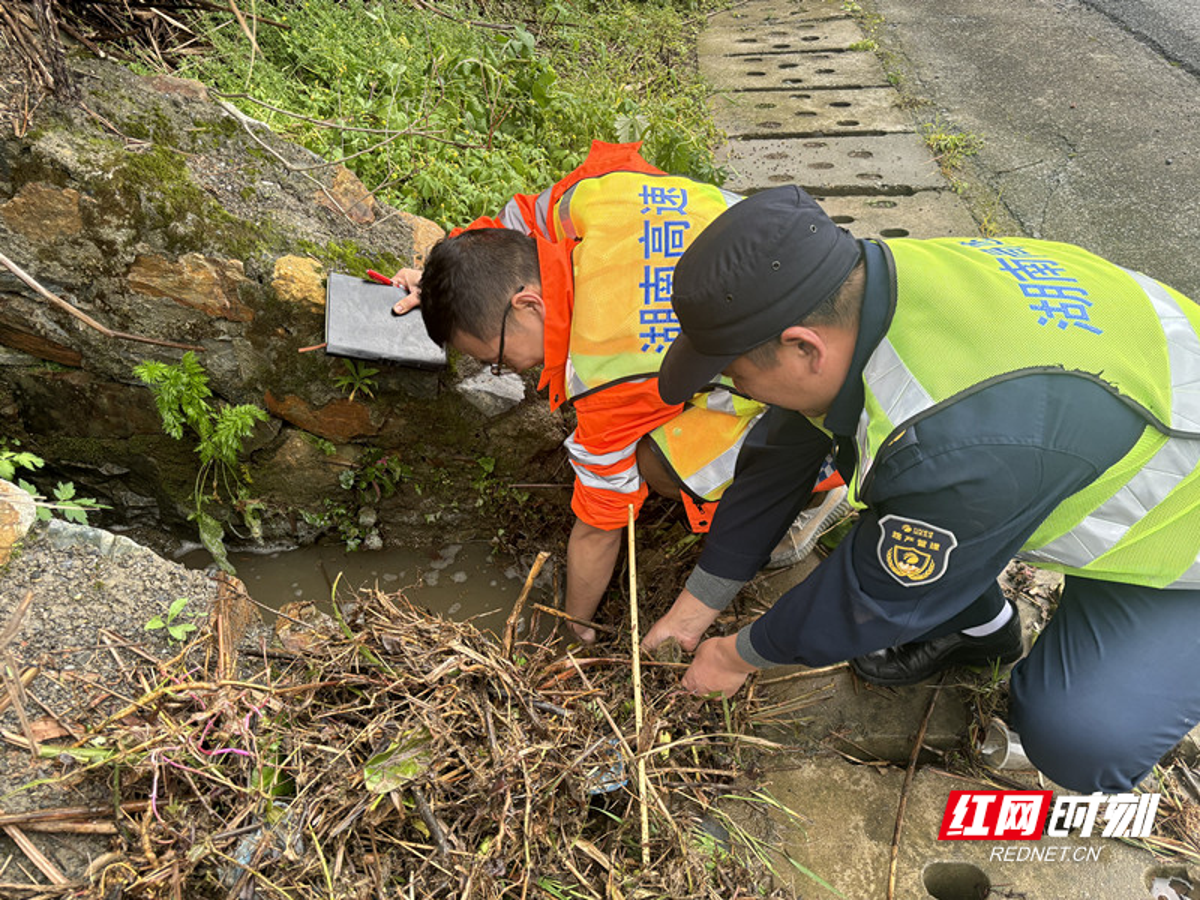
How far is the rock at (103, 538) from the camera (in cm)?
193.2
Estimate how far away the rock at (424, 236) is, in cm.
283.4
